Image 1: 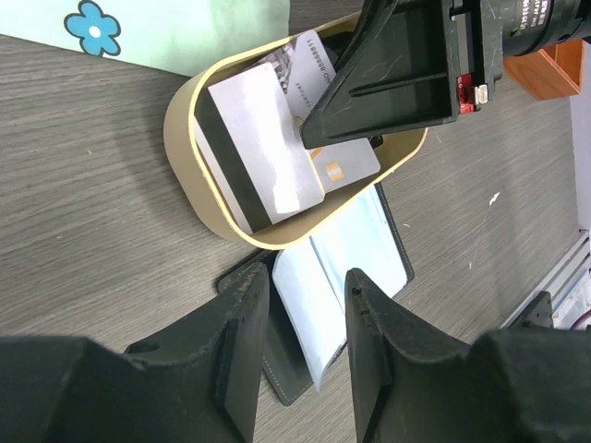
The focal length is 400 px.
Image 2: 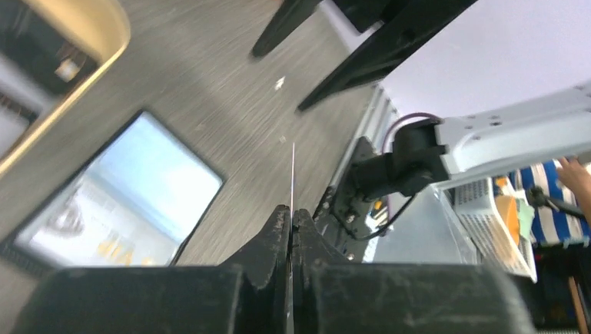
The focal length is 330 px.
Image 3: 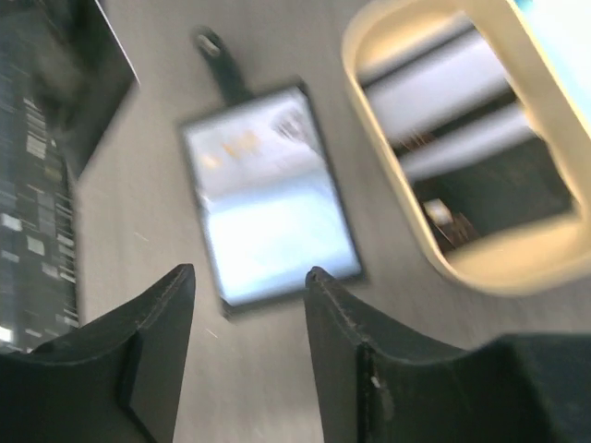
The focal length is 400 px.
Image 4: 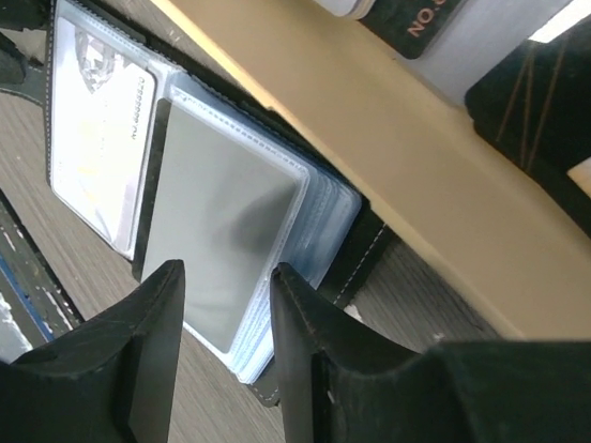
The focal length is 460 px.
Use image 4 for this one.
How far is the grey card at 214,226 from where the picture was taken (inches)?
6.1
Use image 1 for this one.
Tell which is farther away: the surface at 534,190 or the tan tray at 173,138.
surface at 534,190
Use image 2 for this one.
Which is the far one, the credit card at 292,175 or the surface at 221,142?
credit card at 292,175
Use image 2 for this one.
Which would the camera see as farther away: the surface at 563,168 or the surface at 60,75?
surface at 563,168
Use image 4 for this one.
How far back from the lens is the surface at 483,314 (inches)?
3.0
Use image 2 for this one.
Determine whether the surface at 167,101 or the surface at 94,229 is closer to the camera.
surface at 94,229
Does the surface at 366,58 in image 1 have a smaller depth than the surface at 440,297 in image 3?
Yep.
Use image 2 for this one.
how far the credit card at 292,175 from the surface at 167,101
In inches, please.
7.0
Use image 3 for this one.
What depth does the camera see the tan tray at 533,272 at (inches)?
9.8
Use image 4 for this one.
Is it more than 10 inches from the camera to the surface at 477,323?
Nope.
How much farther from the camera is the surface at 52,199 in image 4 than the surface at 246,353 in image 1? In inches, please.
5.5
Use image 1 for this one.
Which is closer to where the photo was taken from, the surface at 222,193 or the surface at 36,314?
surface at 36,314
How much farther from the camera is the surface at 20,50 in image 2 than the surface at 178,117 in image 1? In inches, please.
1.7
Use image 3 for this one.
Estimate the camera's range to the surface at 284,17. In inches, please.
12.4
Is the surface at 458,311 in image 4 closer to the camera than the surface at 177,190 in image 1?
Yep.
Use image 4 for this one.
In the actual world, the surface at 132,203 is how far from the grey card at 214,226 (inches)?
1.8
